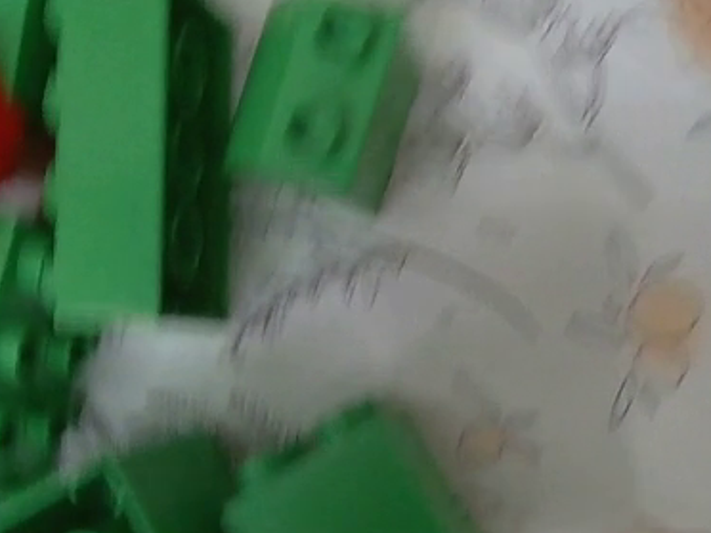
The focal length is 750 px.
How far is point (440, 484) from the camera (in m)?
0.14
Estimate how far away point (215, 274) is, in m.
0.15
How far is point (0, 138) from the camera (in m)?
0.12
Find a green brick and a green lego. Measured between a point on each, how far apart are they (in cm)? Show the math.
Green brick: at (140, 88), depth ≈ 12.2 cm
Green lego: at (331, 88), depth ≈ 12.0 cm
Difference across the image ≈ 3.2 cm
Depth difference = 12.2 - 12.0 = 0.2 cm
Total distance = √(difference across the image² + depth difference²) = √(3.2² + 0.2²) = 3.2 cm
